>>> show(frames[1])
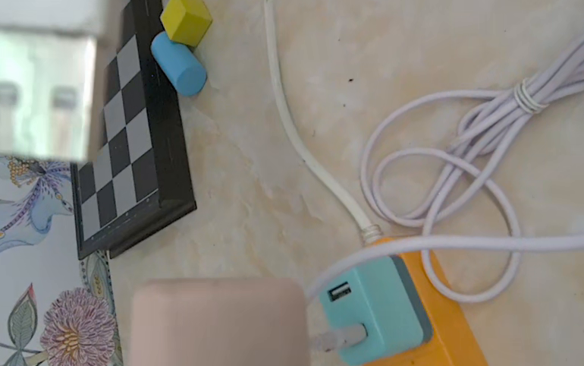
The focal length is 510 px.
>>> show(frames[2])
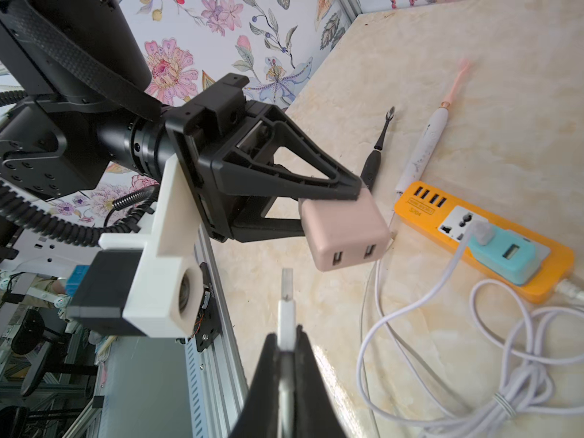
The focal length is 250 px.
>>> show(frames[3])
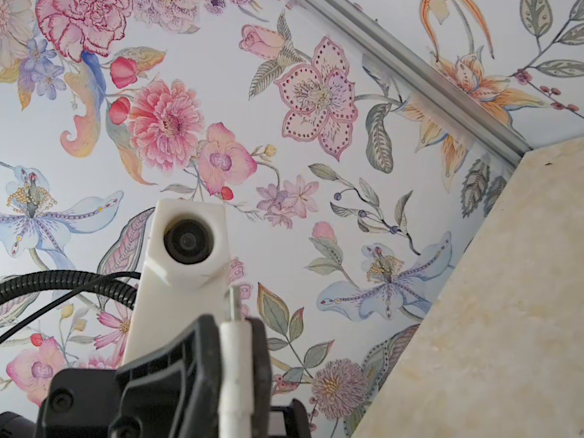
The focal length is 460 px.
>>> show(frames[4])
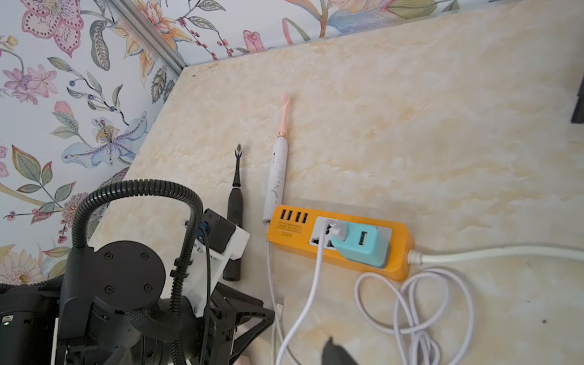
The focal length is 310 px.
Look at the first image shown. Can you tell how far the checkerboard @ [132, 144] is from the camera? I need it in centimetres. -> 44.5 cm, roughly.
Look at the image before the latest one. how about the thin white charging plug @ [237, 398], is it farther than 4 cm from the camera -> Yes.
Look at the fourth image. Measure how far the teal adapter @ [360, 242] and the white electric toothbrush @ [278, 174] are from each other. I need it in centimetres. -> That's roughly 18.4 cm.
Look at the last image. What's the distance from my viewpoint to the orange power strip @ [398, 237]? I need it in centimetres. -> The orange power strip @ [398, 237] sits about 33.5 cm away.
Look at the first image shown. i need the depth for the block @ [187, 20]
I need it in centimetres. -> 42.0 cm or so.
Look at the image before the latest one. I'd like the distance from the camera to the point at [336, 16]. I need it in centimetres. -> Depth: 74.7 cm.
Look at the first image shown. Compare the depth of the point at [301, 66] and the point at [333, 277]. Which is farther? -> the point at [301, 66]
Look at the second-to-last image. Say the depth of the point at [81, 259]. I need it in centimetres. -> About 66.7 cm from the camera.
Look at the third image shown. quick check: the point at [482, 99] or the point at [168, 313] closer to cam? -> The point at [168, 313] is in front.
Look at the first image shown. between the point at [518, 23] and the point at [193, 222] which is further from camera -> The point at [193, 222] is deeper.
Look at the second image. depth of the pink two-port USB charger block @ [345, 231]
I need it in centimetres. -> The pink two-port USB charger block @ [345, 231] sits about 12.7 cm away.
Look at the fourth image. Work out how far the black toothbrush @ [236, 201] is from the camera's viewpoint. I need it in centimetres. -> Approximately 46.6 cm.
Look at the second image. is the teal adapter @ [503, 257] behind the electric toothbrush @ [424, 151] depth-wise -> No.
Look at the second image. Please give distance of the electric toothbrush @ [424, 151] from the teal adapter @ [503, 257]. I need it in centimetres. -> approx 18.3 cm
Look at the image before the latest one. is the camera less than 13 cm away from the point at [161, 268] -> No.
